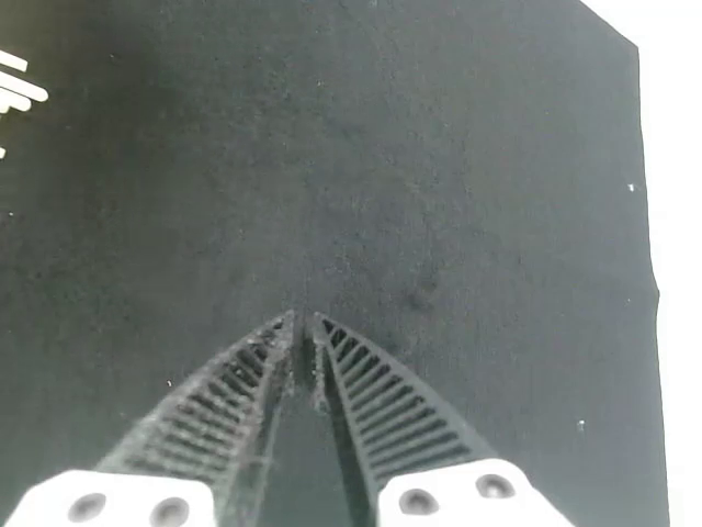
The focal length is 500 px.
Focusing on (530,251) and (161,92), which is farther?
(530,251)

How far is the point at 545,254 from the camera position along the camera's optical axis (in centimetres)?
37.5

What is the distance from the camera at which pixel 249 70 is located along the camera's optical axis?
0.27 m

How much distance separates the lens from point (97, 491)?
0.242 ft

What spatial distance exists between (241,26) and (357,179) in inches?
4.11

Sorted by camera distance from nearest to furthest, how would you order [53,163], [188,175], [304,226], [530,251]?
[53,163]
[188,175]
[304,226]
[530,251]

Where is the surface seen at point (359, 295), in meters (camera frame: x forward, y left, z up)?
(0.279, -0.008, -0.021)

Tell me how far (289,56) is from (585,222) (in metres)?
0.28

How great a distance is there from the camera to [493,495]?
0.08m

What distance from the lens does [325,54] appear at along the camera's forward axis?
0.30 m

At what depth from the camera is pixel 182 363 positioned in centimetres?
22.2

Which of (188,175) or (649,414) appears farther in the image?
(649,414)

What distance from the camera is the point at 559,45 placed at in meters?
0.44

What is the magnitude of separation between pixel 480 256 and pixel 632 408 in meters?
0.19

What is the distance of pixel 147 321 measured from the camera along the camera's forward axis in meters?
0.22

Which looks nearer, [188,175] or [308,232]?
[188,175]

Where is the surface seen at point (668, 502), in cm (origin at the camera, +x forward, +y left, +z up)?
(39.7, -26.0, -19.6)

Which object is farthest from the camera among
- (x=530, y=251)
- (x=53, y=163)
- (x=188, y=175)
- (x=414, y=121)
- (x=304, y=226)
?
(x=530, y=251)

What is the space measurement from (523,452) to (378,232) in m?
0.17

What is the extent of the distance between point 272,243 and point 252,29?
12.2 cm

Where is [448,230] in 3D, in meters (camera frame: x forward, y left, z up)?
(0.326, -0.068, 0.018)

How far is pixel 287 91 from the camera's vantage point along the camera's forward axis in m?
0.28

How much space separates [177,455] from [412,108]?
11.37 inches
